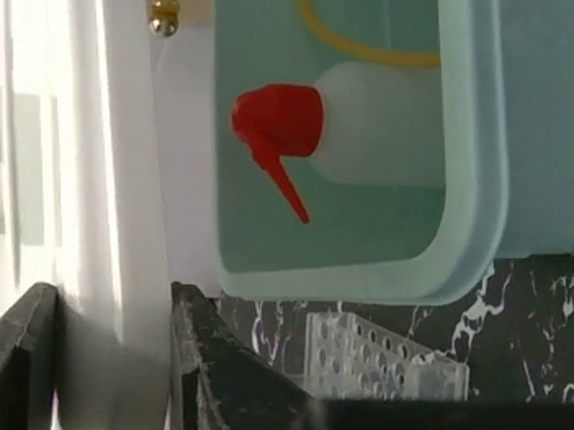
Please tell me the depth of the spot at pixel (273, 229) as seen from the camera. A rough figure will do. 376 millimeters.
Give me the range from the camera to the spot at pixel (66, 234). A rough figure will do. 135 millimeters.
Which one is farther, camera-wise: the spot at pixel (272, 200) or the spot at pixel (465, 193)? The spot at pixel (272, 200).
